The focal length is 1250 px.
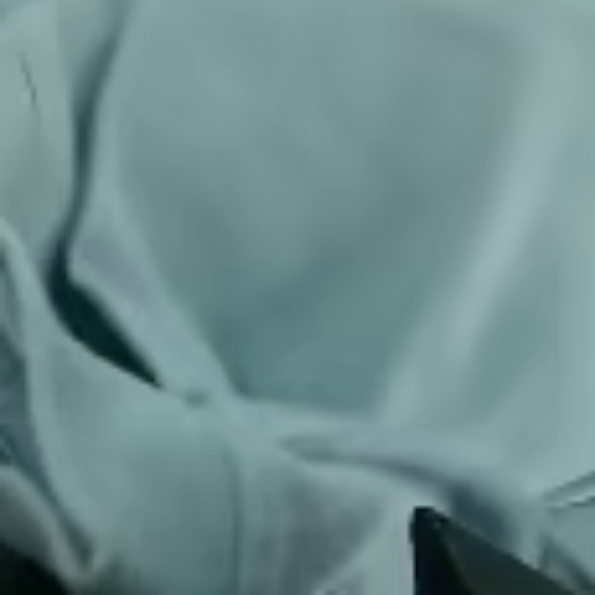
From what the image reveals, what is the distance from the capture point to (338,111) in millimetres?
267

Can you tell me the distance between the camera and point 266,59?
0.260 metres

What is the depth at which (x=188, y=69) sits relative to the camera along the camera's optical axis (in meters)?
0.253

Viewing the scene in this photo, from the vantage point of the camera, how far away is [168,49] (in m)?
0.252

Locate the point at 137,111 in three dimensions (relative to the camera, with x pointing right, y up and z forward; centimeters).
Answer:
(-3.2, 3.7, 25.0)

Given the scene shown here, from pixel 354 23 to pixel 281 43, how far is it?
0.056 ft

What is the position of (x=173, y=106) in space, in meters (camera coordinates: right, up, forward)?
(-0.025, 0.039, 0.252)

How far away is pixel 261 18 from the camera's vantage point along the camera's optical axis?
258mm

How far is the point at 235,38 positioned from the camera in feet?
0.842

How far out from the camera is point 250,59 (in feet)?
0.847

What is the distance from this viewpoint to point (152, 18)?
0.250m

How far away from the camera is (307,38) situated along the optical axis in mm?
262

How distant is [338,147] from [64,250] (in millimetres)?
64

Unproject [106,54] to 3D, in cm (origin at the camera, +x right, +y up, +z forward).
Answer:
(-3.8, 4.8, 24.8)
